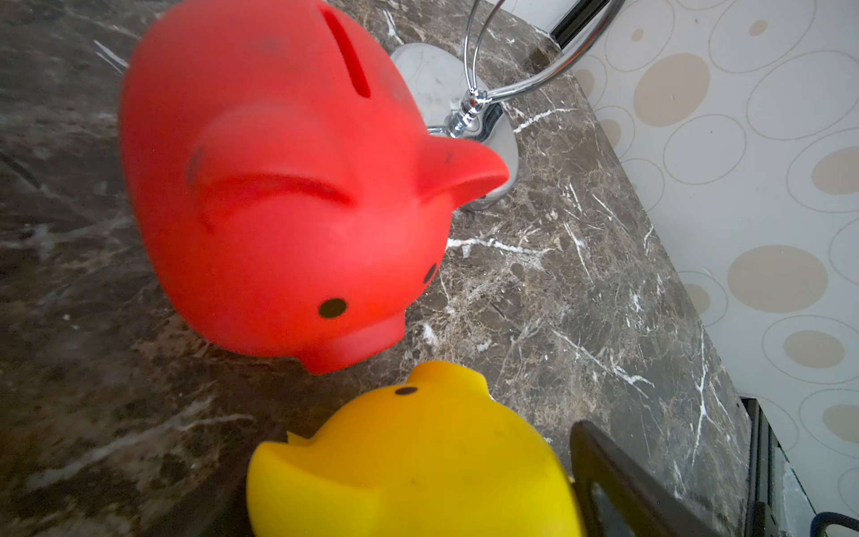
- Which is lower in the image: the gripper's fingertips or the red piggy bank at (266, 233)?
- The gripper's fingertips
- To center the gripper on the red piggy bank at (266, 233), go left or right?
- Left
